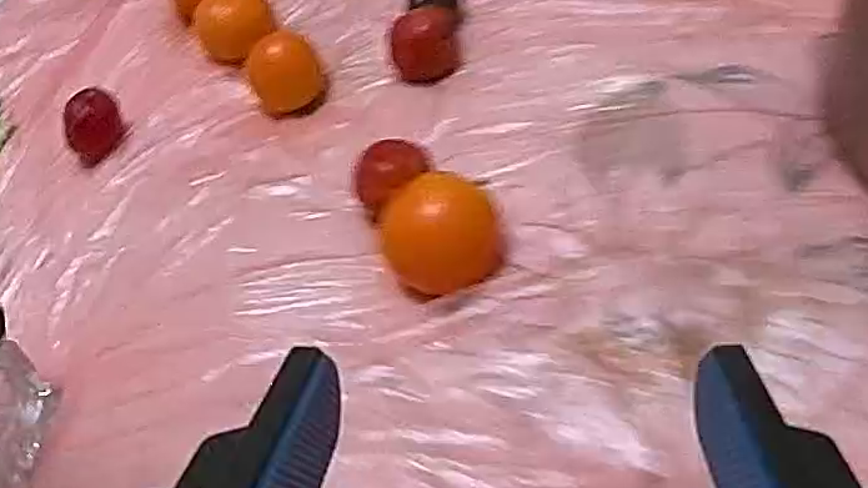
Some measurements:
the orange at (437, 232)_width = 0.039 meters
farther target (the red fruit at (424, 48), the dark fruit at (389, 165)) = The red fruit
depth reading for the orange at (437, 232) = 0.244 meters
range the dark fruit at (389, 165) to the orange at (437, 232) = 0.040 meters
